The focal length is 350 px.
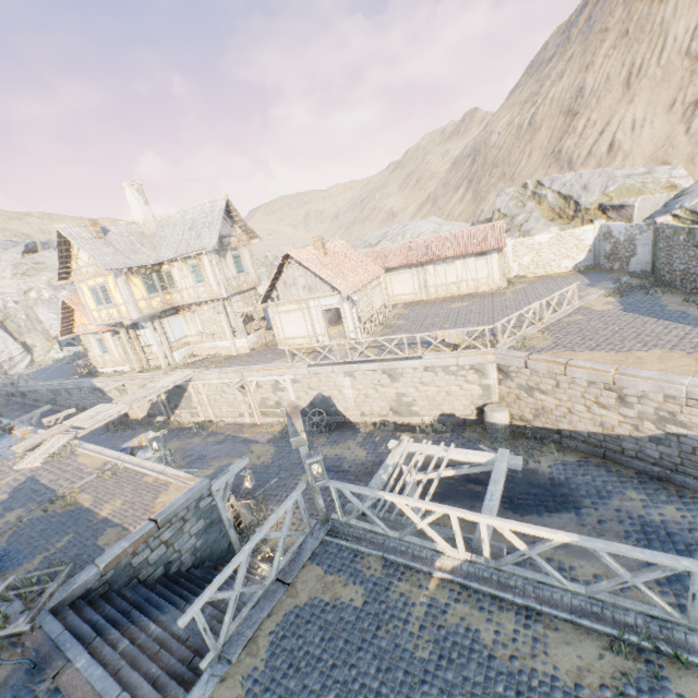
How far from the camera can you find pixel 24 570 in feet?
27.8

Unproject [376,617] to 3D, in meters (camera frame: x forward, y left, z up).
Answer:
(5.63, -0.45, -4.34)

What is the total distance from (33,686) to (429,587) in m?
6.77

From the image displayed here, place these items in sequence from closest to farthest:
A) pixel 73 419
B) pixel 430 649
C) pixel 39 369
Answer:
pixel 430 649, pixel 73 419, pixel 39 369

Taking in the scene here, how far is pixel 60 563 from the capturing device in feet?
27.7

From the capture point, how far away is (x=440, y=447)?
977 cm

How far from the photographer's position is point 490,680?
4586 millimetres

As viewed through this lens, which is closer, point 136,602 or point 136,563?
point 136,602

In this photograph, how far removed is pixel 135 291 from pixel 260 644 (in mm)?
21560

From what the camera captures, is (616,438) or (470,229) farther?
(470,229)

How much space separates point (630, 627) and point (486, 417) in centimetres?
1009

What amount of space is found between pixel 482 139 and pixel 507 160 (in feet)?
69.5

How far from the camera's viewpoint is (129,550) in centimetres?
855

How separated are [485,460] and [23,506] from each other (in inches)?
565

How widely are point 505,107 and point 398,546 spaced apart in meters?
96.6

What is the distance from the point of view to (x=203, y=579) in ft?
31.2

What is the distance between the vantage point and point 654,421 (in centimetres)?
1060

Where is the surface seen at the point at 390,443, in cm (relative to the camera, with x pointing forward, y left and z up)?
(1063, -128, -287)

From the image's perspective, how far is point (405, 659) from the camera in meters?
5.01

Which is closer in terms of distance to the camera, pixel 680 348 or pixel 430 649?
pixel 430 649

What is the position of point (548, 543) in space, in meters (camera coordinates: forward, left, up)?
(5.15, -2.94, -2.87)

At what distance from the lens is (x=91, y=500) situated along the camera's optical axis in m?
10.8

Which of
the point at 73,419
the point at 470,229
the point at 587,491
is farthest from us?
the point at 470,229
